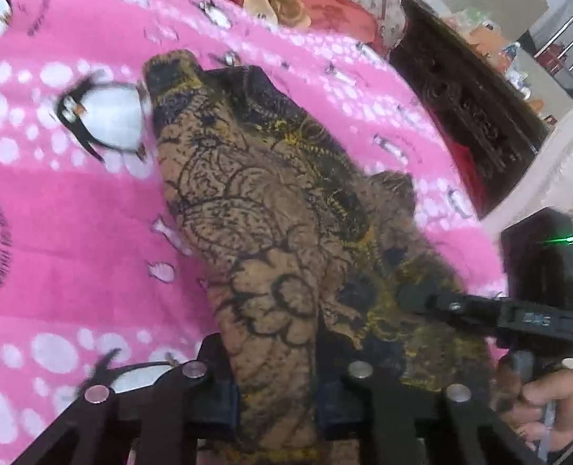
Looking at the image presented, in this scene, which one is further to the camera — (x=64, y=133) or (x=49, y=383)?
(x=64, y=133)

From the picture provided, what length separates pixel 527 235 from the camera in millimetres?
214

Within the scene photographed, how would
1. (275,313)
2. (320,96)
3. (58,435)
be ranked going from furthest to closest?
(320,96) → (275,313) → (58,435)

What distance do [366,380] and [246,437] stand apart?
3.8cm

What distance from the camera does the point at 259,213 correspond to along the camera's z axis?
11.1 cm

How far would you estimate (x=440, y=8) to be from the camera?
100.2 centimetres

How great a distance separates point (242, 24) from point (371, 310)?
0.314m

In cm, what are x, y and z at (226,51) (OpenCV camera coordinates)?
(-4.2, -13.0, 20.2)

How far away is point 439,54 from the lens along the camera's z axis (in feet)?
3.183

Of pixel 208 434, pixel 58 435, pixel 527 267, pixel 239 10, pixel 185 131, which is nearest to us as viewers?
pixel 58 435

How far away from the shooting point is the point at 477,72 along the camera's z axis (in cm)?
86.7

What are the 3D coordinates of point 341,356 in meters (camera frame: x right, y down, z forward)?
(0.017, 0.038, 0.093)

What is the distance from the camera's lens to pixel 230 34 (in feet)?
0.857

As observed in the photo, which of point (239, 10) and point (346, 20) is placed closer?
point (239, 10)

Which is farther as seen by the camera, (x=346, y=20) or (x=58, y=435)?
(x=346, y=20)

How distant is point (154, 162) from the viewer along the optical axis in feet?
0.482

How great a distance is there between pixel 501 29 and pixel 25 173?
212.9cm

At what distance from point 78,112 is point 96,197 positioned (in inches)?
1.91

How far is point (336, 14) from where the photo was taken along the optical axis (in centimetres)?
68.4

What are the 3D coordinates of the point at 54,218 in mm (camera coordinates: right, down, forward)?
(-98, -5, 110)

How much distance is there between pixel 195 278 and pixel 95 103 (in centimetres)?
10.4

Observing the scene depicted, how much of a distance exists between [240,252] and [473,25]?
1714mm

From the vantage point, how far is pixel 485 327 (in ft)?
0.543
